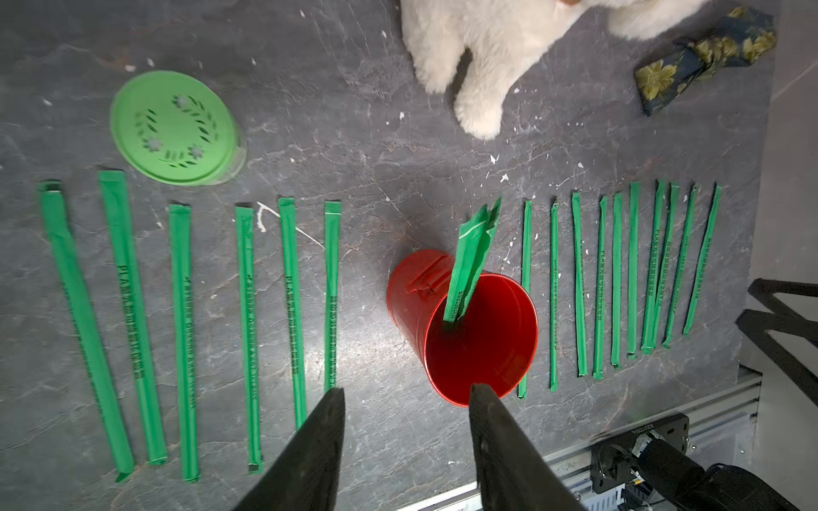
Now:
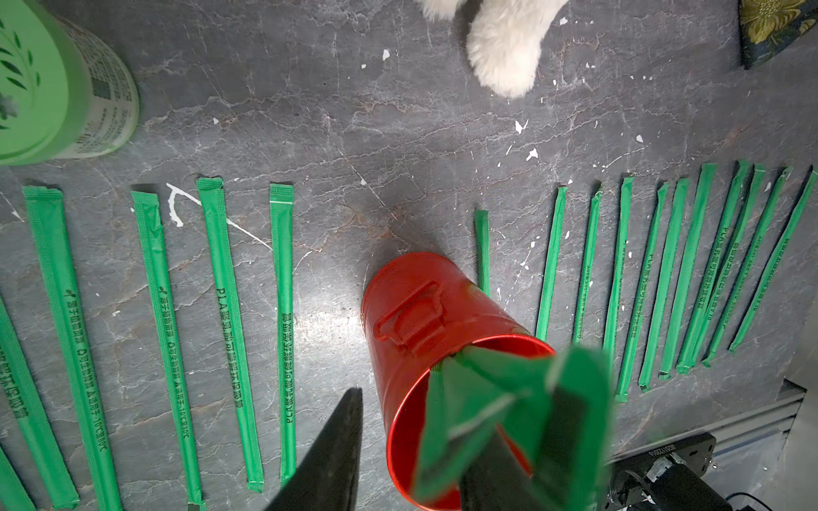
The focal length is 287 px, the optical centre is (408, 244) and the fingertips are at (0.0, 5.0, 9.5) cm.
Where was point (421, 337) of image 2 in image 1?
[439, 282]
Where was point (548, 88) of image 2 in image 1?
[510, 133]
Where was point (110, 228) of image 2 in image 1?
[218, 233]
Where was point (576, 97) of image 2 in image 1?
[531, 138]
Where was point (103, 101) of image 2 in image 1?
[239, 149]
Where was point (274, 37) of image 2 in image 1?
[331, 107]
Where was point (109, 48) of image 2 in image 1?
[234, 117]
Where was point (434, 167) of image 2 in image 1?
[436, 188]
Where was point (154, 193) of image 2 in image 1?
[250, 208]
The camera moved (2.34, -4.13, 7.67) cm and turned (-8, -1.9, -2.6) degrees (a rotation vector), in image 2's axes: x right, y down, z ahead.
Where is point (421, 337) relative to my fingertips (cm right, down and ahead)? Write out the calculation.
In image 1: (439, 282)
Lens distortion: small
Without the rotation = (439, 282) rotated by (8, 1.9, 2.6) degrees = (448, 243)
Disparity in y = 243 - 337 = -94 px
Pixels from centre = 243 - 244 = -1 px
Depth = (focal length · move down - pixels from centre · move ahead) / disparity = (287 · (-4.13) - (-1) · 7.67) / (-94) = (-1185.31 - (-7.67)) / (-94) = -1177.64 / (-94) = 12.5 cm
Right of the camera ≈ 0.6 cm
Down from the camera ≈ 3.8 cm
From the fingertips = (right, down, depth) - fingertips = (0.6, 3.8, 12.5) - (0.0, 5.0, 9.5) = (0.6, -1.2, 3.0) cm
Between the fingers? no
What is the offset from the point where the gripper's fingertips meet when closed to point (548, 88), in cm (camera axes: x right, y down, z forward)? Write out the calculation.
In image 1: (510, 133)
Lens distortion: small
Without the rotation = (510, 133) rotated by (8, 1.9, 2.6) degrees = (534, 88)
Disparity in x = 534 - 548 = -14 px
Pixels from centre = 534 - 408 = 126 px
Depth = (focal length · move right - pixels from centre · move ahead) / disparity = (287 · 2.34 - 126 · 7.67) / (-14) = (671.58 - 966.42) / (-14) = -294.84 / (-14) = 21.1 cm
Right of the camera ≈ 10.3 cm
Down from the camera ≈ -10.8 cm
From the fingertips = (right, down, depth) - fingertips = (10.3, -10.8, 21.1) - (0.0, 5.0, 9.5) = (10.3, -15.8, 11.6) cm
Between the fingers? no
